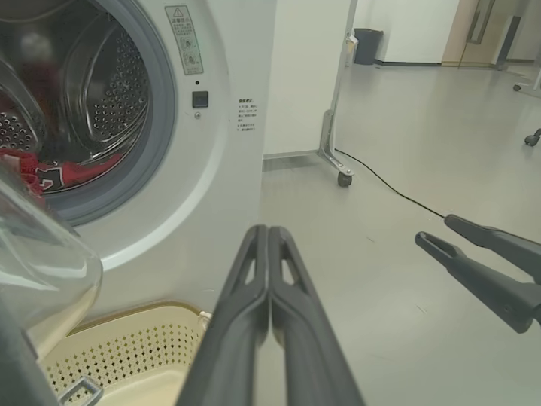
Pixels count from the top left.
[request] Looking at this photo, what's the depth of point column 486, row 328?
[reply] Close to 77.5 cm.
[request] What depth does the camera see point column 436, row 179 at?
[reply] It's 134.5 cm away.
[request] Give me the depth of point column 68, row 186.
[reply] Looks like 48.4 cm.
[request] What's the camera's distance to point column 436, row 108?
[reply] The camera is 212.0 cm from point column 436, row 108.
